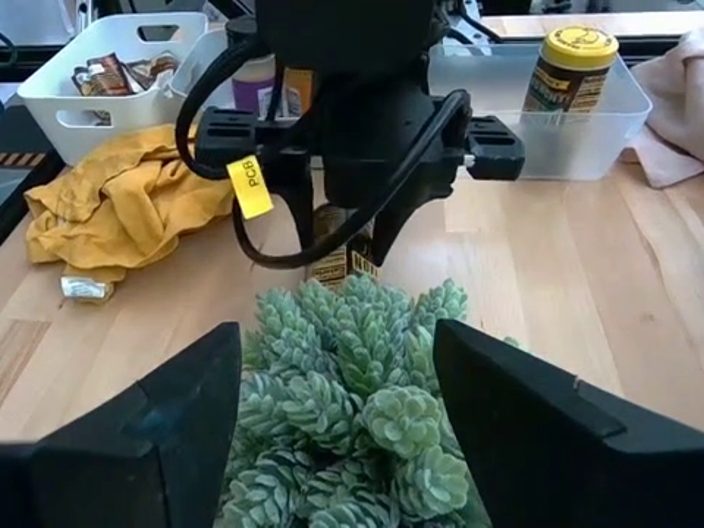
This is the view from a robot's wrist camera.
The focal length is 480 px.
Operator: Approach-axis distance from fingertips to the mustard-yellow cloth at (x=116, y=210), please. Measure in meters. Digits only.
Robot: 0.250
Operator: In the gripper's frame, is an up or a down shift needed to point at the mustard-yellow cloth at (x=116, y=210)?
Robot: down
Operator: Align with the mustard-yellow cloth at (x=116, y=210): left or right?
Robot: left
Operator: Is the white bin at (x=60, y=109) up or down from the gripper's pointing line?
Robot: up
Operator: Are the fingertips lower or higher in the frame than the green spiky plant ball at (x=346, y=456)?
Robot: Higher.
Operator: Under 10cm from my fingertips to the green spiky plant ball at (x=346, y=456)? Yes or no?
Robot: Yes.
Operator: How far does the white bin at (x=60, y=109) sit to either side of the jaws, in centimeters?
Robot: 22.0 left
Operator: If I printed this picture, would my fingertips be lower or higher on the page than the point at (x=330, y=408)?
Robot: Higher.
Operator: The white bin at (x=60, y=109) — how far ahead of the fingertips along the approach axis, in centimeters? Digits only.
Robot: 36.3
